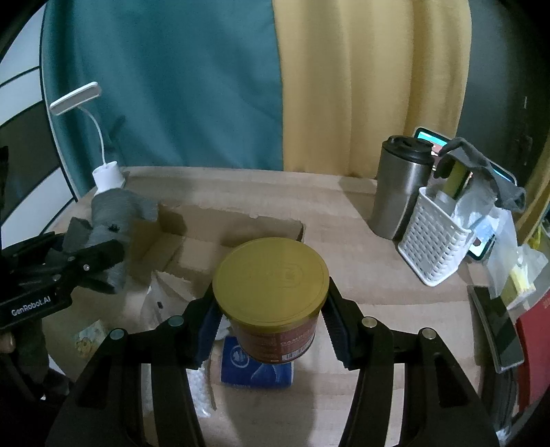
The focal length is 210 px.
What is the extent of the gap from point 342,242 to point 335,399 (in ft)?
0.776

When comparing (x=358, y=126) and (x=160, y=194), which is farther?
(x=160, y=194)

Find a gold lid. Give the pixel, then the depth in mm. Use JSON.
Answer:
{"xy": [272, 279], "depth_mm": 97}

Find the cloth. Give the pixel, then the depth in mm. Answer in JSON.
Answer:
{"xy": [113, 219], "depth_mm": 147}

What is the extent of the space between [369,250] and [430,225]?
0.113 meters

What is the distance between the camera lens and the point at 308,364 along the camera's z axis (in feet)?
0.638

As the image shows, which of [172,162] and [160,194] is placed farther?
[172,162]

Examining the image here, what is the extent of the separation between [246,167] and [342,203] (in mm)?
269

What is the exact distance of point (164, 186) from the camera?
49.2cm

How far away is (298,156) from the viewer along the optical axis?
0.492m

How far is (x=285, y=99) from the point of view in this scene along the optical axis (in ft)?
1.291

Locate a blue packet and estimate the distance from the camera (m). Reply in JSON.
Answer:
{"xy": [256, 368], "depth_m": 0.178}

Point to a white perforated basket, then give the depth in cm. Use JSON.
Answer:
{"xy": [437, 243], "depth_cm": 22.0}

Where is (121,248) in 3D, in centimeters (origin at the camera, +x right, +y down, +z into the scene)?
(-12.2, 1.9, 14.0)

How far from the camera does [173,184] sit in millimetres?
499

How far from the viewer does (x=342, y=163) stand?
48.2 cm

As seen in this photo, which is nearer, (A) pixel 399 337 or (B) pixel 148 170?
(A) pixel 399 337

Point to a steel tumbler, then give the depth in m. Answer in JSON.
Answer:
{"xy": [399, 185], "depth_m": 0.266}

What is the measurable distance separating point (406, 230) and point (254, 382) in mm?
294

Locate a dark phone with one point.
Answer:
(495,330)

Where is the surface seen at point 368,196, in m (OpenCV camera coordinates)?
(0.214, -0.064, 0.435)

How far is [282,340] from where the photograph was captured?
0.290 feet

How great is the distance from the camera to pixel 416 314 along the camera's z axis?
220 mm
